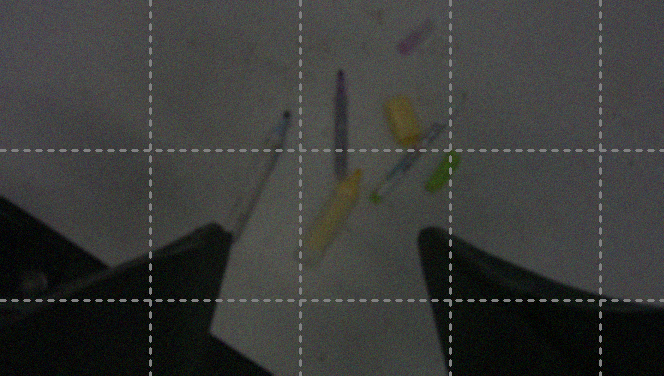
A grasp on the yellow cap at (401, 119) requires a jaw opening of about 26 millimetres.
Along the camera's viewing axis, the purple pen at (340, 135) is 319 millimetres out.
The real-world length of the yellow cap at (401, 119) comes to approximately 47 millimetres.
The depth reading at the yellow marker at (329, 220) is 312 millimetres.
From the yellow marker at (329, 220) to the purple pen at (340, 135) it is 80 millimetres.
